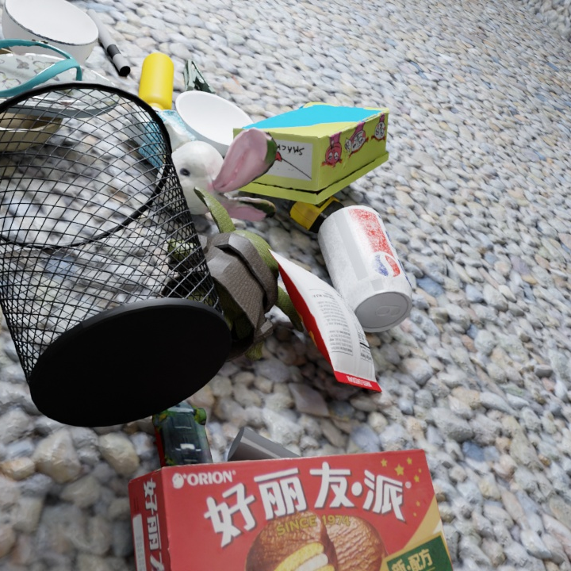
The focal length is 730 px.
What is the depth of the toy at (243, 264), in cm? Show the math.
Edges: (210, 193), (251, 359)
True size ≈ 16.2 cm
Apparent size = √((251 − 210)² + (359 − 193)²) = 171 px
Distance from the camera = focal length × true size / apparent size = 730 × 16.2 / 171 = 69.2 cm
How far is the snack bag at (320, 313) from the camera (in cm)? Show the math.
Edges: (294, 263), (372, 390)
True size ≈ 14.7 cm
Apparent size = √((372 − 294)² + (390 − 263)²) = 149 px
Distance from the camera = focal length × true size / apparent size = 730 × 14.7 / 149 = 72.0 cm
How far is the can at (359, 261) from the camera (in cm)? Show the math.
Edges: (337, 210), (392, 328)
True size ≈ 14.6 cm
Apparent size = √((392 − 337)² + (328 − 210)²) = 130 px
Distance from the camera = focal length × true size / apparent size = 730 × 14.6 / 130 = 82.0 cm
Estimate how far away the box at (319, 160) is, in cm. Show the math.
Edges: (233, 133), (387, 133)
True size ≈ 19.3 cm
Apparent size = 387 − 233 = 154 px
Distance from the camera = focal length × true size / apparent size = 730 × 19.3 / 154 = 91.5 cm
